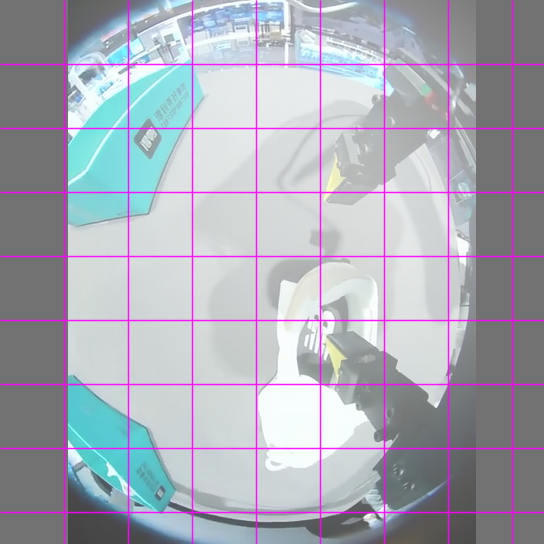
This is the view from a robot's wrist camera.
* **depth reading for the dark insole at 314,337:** 0.19 meters
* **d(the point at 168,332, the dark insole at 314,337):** 0.19 meters
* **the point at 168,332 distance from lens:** 0.22 meters
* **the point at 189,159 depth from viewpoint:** 0.25 meters
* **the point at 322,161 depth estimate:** 0.24 meters
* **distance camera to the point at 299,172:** 0.24 meters
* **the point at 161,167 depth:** 0.24 meters
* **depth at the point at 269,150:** 0.25 meters
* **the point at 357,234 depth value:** 0.22 meters
